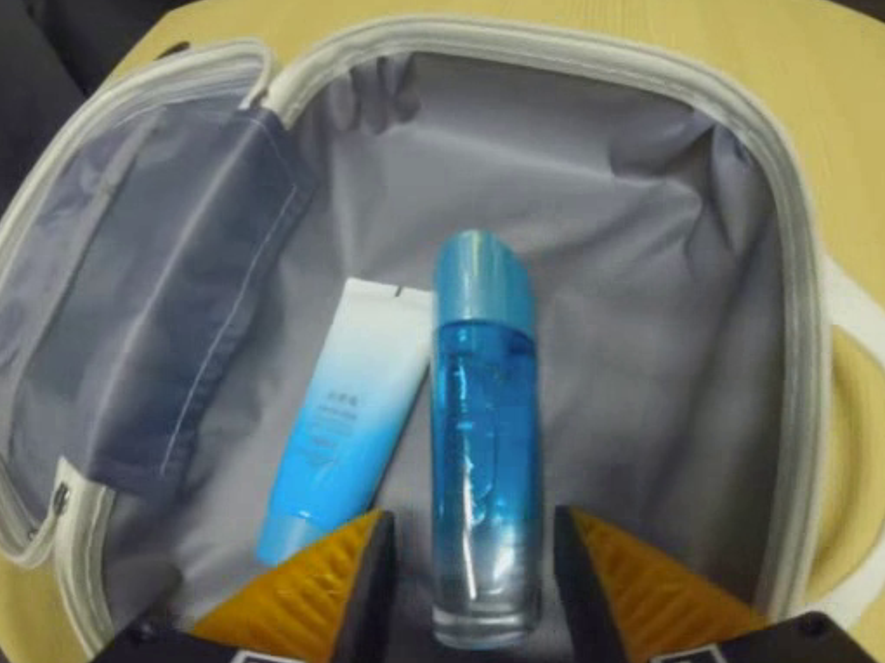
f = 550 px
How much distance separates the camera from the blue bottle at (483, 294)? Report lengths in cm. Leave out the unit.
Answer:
16.4
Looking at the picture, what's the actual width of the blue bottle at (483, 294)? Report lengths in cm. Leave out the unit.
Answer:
2.9
